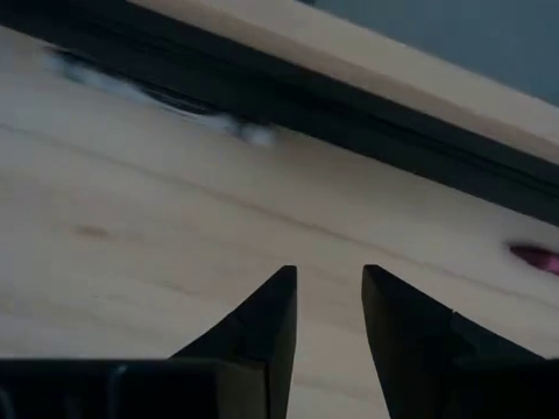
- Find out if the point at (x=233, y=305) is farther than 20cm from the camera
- nope
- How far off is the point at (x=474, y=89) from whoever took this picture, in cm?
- approximately 13.7cm
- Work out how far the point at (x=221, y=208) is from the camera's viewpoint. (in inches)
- approximately 6.1in
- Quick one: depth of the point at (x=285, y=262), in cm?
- approximately 15.9cm
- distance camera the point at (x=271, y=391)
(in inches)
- approximately 2.4in
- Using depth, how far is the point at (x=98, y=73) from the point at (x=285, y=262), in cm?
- approximately 10.0cm
